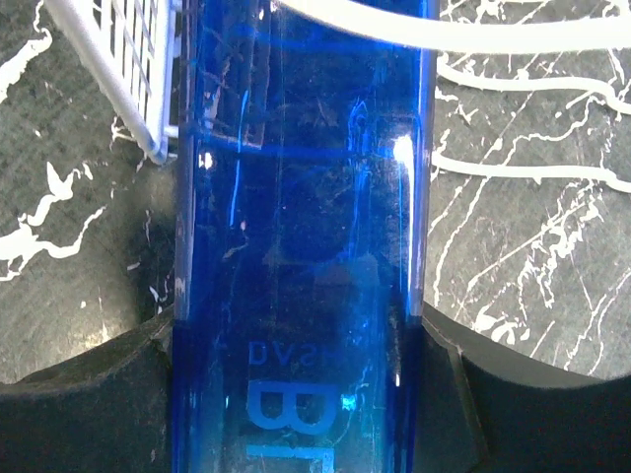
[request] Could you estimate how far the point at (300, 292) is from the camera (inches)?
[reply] Roughly 4.0 in.
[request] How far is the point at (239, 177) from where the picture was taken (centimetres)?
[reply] The camera is 10.0 cm from the point at (239, 177).
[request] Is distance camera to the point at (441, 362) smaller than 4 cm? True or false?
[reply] false
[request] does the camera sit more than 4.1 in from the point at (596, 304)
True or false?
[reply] true
